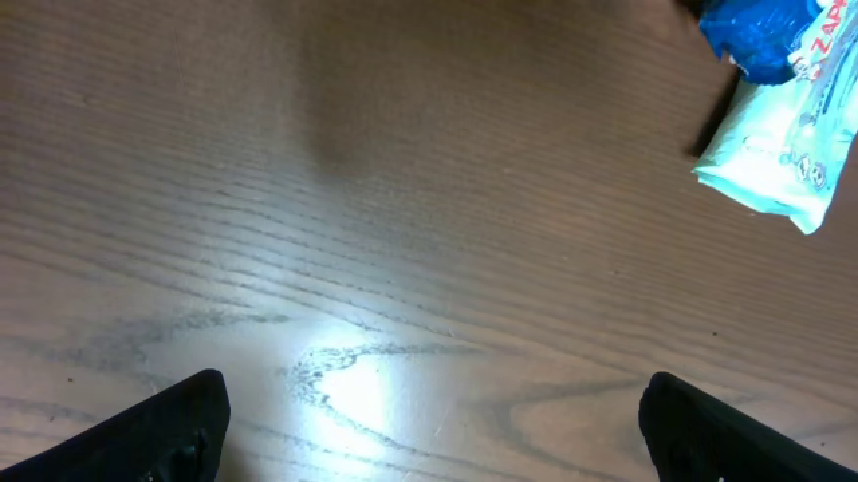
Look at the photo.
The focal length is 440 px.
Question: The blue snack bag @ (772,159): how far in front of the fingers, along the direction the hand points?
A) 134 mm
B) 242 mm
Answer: A

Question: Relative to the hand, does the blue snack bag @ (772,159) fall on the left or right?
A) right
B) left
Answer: A

